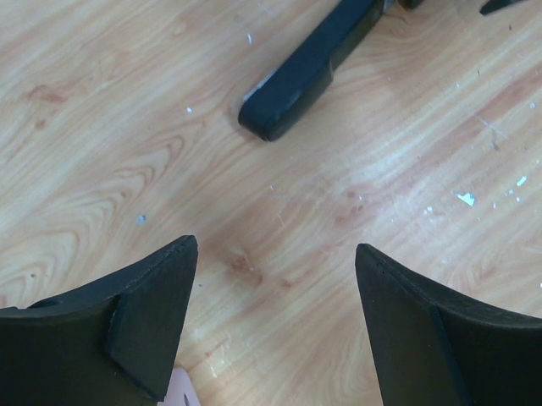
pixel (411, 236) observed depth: 23.8 cm
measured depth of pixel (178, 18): 22.5 cm
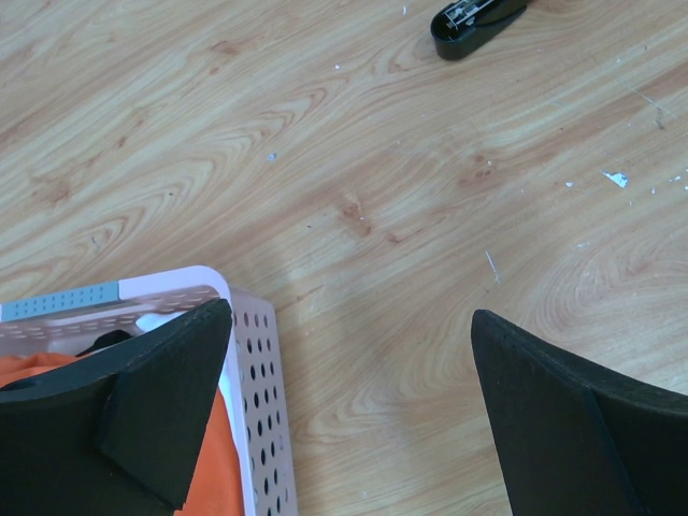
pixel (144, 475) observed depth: 9.1 cm
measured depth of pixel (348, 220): 29.3 cm
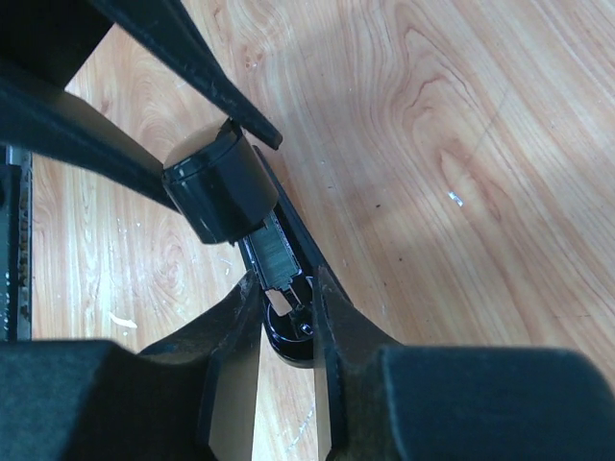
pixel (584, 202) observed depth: 16.2 cm
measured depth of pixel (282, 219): 15.2 cm
